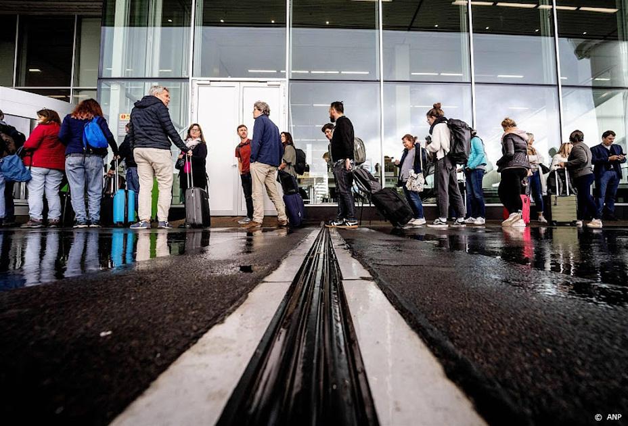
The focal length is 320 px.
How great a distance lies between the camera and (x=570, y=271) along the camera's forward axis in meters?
1.46

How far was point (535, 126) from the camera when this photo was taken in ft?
32.3

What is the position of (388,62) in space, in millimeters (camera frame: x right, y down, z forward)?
(2277, -4628, 9961)

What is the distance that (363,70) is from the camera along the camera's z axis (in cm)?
1020

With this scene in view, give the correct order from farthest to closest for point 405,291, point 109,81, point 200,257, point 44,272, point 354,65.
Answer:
point 354,65, point 109,81, point 200,257, point 44,272, point 405,291

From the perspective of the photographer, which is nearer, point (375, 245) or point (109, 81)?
point (375, 245)

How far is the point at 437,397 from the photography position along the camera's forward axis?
41 cm

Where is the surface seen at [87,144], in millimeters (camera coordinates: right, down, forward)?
(-3500, -1062, 5012)

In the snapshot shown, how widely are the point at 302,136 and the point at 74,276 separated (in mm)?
10269

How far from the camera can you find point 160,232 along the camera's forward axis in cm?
405

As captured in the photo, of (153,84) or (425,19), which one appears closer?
(153,84)

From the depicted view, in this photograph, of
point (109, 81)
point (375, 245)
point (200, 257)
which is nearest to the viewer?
point (200, 257)

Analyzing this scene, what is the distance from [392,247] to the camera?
95.6 inches

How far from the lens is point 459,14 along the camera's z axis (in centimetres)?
1038

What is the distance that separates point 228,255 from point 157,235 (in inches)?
78.1

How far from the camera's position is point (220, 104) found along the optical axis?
878cm

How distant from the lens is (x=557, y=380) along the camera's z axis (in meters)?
0.45

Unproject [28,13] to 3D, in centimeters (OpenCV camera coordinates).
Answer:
(-1038, -727, 1179)

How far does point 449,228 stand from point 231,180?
5.70m

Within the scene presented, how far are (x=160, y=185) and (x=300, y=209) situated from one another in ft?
7.93

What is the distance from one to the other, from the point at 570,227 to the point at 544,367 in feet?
21.3

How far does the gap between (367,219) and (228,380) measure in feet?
28.4

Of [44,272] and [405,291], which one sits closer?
[405,291]
